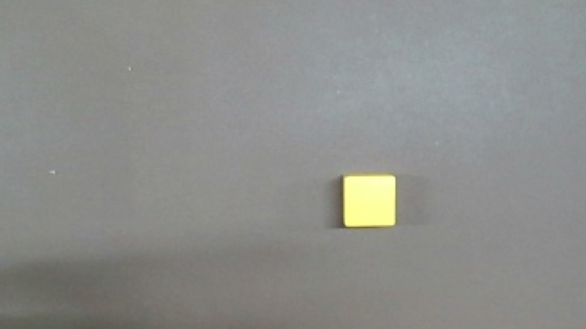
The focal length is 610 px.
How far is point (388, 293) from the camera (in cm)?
67.4
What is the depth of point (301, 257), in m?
0.667
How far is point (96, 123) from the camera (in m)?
0.641
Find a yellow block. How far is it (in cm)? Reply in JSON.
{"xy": [370, 194], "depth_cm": 63.1}
